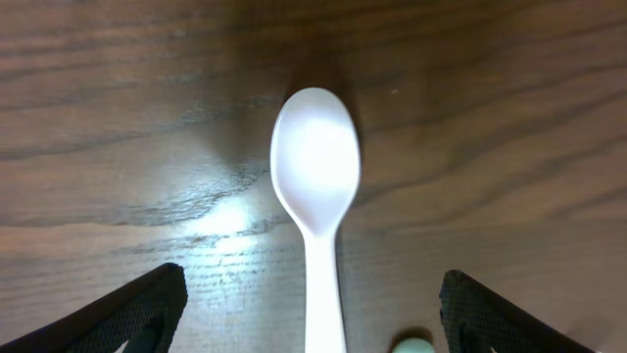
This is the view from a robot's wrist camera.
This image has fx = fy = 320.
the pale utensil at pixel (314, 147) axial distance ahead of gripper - 4 centimetres
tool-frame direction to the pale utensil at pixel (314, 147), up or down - up
